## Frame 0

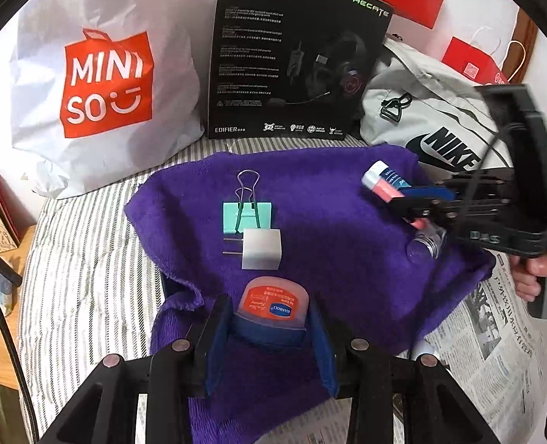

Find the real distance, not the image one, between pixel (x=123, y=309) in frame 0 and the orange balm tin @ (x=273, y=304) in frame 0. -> approximately 12.9 cm
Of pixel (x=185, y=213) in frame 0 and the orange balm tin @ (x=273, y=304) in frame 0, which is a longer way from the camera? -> pixel (x=185, y=213) in frame 0
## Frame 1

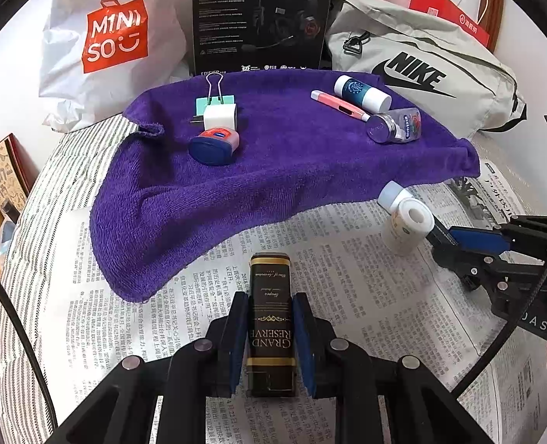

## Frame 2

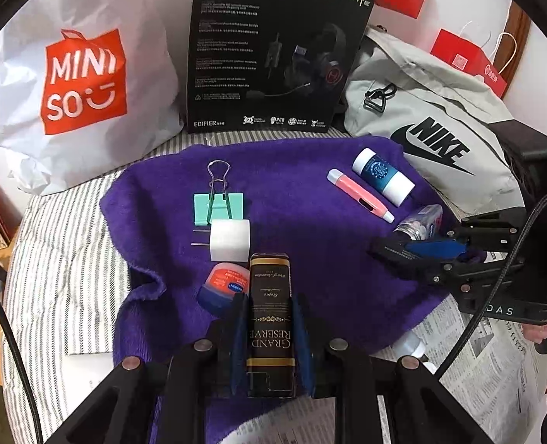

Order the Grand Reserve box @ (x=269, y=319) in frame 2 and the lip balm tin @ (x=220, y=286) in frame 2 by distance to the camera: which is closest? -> the Grand Reserve box
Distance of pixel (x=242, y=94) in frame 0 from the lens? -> approximately 25.2 cm
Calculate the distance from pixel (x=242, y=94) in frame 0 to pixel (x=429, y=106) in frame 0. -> approximately 27.4 cm
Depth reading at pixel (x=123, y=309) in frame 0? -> approximately 14.8 cm
